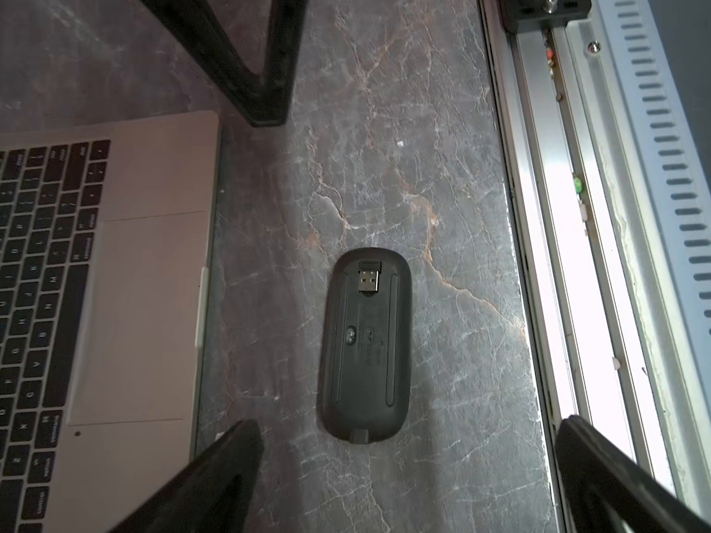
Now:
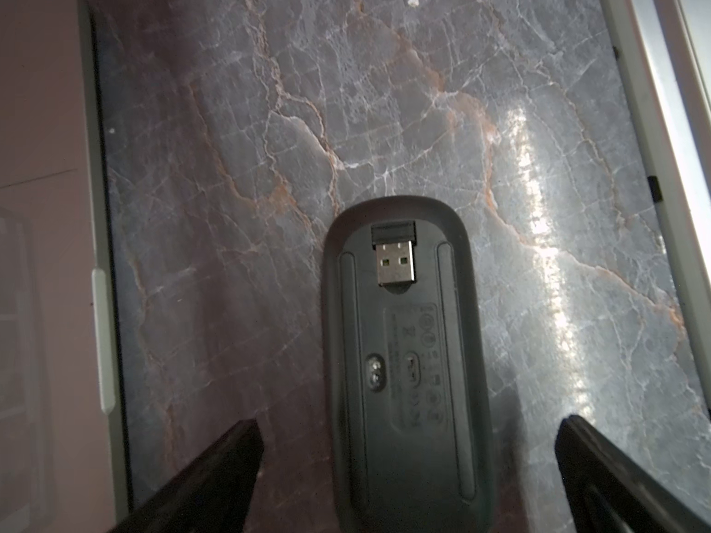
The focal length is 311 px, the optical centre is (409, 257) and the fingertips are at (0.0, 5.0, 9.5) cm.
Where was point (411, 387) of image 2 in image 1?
[368, 345]
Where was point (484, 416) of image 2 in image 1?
[404, 366]
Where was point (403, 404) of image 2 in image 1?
[362, 353]
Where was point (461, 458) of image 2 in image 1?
[389, 384]
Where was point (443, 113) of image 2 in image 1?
[408, 205]
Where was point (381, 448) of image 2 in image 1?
[348, 373]
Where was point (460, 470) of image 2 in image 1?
[387, 389]
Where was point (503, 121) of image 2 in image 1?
[441, 214]
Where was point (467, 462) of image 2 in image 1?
[391, 386]
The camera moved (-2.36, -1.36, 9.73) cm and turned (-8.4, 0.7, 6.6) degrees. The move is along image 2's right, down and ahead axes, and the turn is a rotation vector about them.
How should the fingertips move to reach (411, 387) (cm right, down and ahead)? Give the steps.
Match in image 1: (368, 345)
Lens distortion: small
Without the rotation = (368, 345) rotated by (8.4, -0.7, -6.6) degrees = (373, 302)
Disparity in y = 302 - 387 = -85 px
Pixels from centre = 302 - 257 = 45 px
Depth = (focal length * move down - pixels from centre * move ahead) / disparity = (311 * (-1.36) - 45 * 9.73) / (-85) = (-422.96 - 437.85) / (-85) = -860.81 / (-85) = 10.1 cm
Right of the camera: about 0.1 cm
Down from the camera: about 4.0 cm
Offset = (right, down, depth) - fingertips = (0.1, 4.0, 10.1) - (0.0, 5.0, 9.5) = (0.1, -1.0, 0.6) cm
If I closed now, would that point be between the fingertips? maybe
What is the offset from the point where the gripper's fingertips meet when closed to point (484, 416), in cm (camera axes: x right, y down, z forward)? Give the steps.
Match in image 1: (404, 366)
Lens distortion: small
Without the rotation = (404, 366) rotated by (8.4, -0.7, -6.6) degrees = (410, 317)
Disparity in y = 317 - 416 = -99 px
Pixels from centre = 317 - 257 = 60 px
Depth = (focal length * move down - pixels from centre * move ahead) / disparity = (311 * (-1.36) - 60 * 9.73) / (-99) = (-422.96 - 583.8) / (-99) = -1006.76 / (-99) = 10.2 cm
Right of the camera: about 2.5 cm
Down from the camera: about 4.9 cm
Offset = (right, down, depth) - fingertips = (2.5, 4.9, 10.2) - (0.0, 5.0, 9.5) = (2.5, -0.1, 0.7) cm
If I closed now, would that point be between the fingertips? maybe
